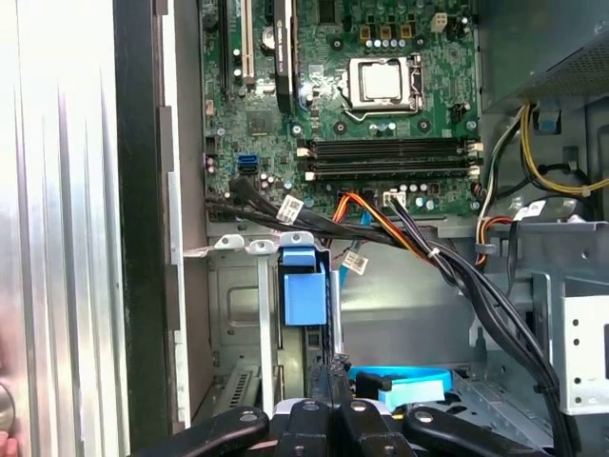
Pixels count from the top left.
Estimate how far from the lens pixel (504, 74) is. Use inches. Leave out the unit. 12.2
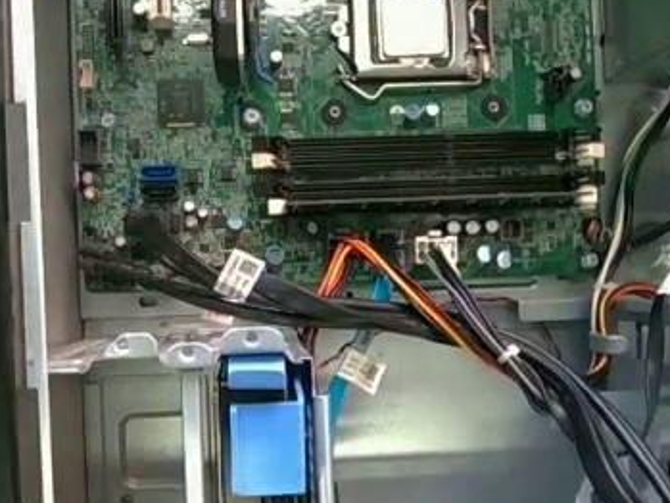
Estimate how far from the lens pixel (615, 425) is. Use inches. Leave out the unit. 11.4
